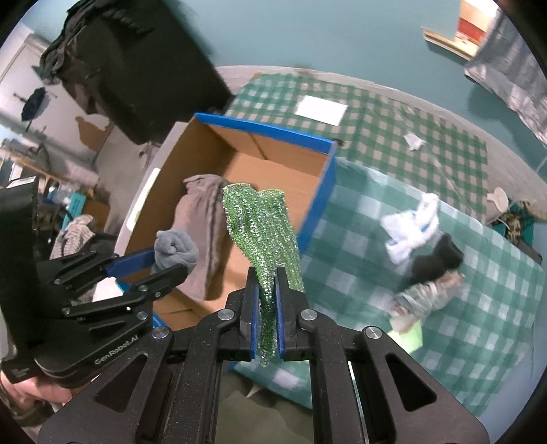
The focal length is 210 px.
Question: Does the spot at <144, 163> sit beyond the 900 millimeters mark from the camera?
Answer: yes

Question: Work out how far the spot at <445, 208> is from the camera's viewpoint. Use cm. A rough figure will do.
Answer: 24 centimeters

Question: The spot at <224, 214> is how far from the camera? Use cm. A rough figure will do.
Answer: 31 centimeters

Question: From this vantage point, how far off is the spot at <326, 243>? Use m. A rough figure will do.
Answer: 0.29 meters

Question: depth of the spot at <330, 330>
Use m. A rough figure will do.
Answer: 0.07 meters

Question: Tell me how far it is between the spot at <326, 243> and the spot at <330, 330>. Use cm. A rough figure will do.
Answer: 24 centimeters

